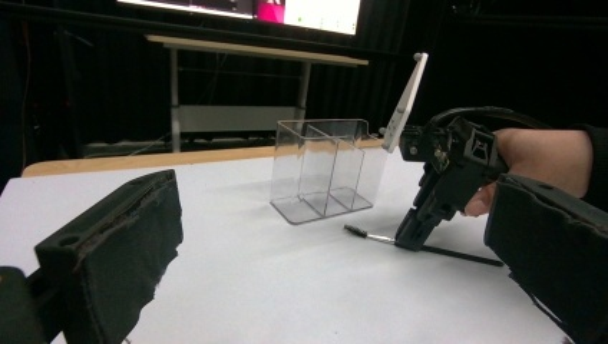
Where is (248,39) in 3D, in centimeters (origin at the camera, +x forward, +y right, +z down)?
(112.6, -20.1, -48.3)

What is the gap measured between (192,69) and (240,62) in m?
0.31

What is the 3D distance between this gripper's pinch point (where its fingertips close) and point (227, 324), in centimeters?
15.8

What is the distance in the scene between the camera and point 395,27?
235.1cm

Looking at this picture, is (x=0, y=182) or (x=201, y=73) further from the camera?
(x=201, y=73)

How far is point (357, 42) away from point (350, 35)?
1.749 ft

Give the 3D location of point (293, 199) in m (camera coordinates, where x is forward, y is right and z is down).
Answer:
(0.341, -0.012, 0.030)

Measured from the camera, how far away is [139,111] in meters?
2.04

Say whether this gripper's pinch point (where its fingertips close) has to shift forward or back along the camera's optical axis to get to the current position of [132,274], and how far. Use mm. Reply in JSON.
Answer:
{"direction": "back", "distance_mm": 47}

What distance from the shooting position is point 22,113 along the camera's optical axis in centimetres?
110.5

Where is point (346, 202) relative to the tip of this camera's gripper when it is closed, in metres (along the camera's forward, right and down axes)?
(0.261, 0.041, 0.029)

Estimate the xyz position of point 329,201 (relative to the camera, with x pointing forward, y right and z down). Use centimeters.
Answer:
(35.7, 2.9, 3.3)

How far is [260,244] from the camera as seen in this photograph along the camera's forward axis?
1.005 feet

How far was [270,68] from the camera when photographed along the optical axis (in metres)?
2.14

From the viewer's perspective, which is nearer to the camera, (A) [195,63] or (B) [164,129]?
(A) [195,63]

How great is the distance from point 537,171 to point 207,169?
1.248 feet

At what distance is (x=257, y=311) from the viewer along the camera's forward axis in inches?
9.12

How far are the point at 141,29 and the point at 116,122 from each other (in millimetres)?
1263

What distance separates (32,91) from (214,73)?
954mm

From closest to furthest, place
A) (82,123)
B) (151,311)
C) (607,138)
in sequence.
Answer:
1. (151,311)
2. (607,138)
3. (82,123)

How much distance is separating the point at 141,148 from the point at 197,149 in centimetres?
37.0

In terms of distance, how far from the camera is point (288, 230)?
0.34 m

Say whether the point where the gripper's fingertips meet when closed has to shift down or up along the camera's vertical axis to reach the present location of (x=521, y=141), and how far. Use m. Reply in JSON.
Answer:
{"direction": "up", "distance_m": 0.034}

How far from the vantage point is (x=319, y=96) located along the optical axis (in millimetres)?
2502

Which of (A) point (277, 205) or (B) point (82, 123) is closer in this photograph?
(A) point (277, 205)

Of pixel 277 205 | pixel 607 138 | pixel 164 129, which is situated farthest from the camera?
pixel 164 129

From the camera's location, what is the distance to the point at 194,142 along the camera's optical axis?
219.4cm
